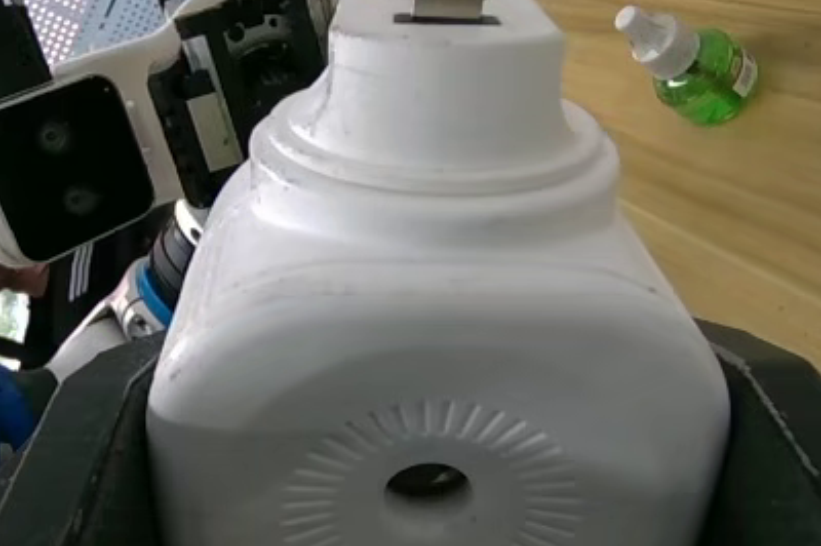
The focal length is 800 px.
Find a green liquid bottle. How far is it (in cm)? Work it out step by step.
Location: (707, 76)
Opposite edges: (659, 95), (700, 31)
Size in the image = sqrt((700 - 659)^2 + (95 - 31)^2) = 76 px
True size: about 3.6 cm
Distance = focal length * true size / size in the image = 800 * 3.6 / 76 = 37.9 cm
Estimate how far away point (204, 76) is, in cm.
19.5
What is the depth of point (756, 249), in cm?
36.4
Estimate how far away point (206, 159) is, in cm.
20.2
